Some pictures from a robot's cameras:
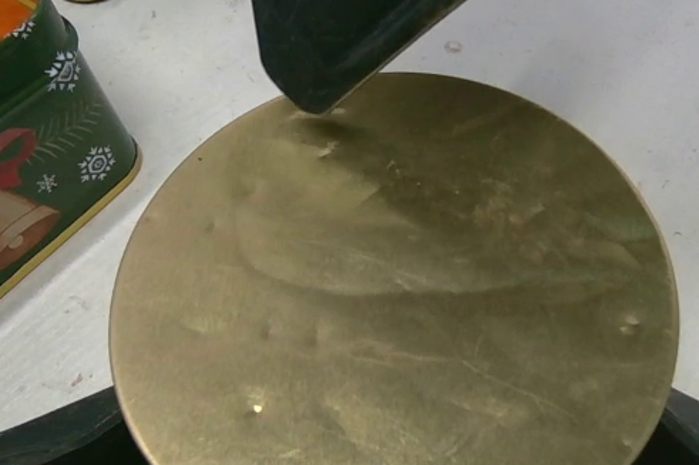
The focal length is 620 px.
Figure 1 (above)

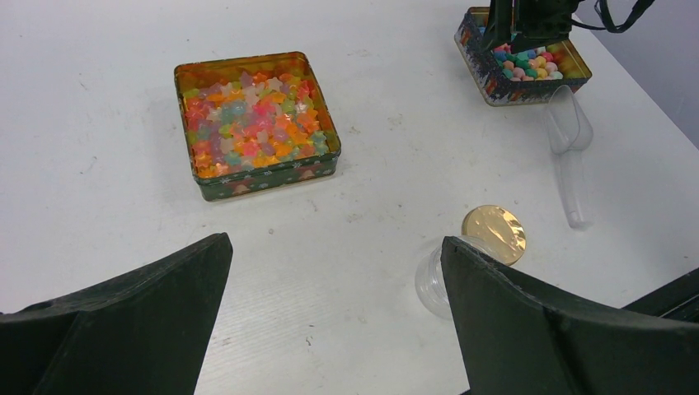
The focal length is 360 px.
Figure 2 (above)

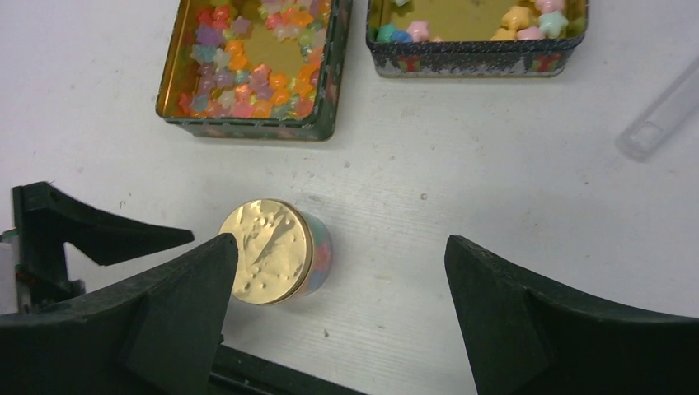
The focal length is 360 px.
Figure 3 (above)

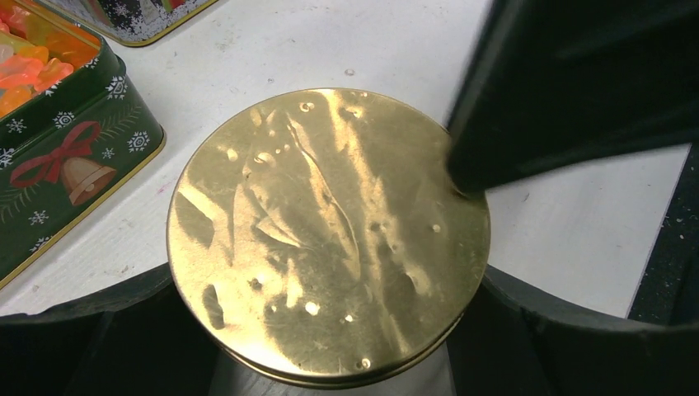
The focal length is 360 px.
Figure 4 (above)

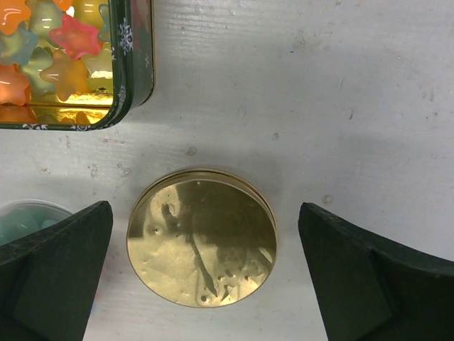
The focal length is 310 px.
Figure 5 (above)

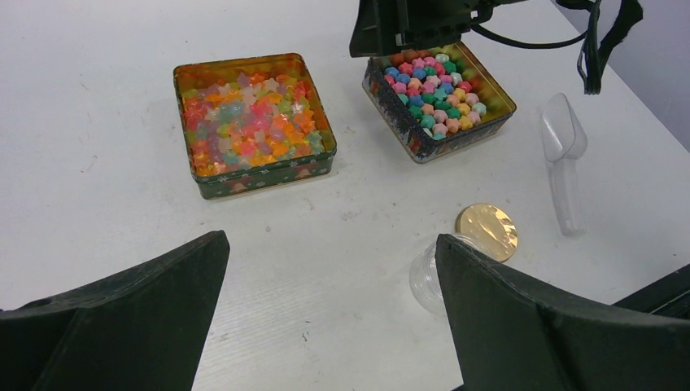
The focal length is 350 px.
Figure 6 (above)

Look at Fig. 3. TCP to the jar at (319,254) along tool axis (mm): 70
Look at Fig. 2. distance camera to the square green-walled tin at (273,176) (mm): 416
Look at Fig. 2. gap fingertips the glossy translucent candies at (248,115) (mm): 364
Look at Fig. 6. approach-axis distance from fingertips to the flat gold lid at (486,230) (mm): 181
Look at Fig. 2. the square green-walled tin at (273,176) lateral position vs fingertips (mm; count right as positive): -84
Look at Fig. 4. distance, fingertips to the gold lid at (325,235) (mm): 64
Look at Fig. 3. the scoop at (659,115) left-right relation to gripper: right
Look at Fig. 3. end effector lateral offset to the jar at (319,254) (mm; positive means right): -19
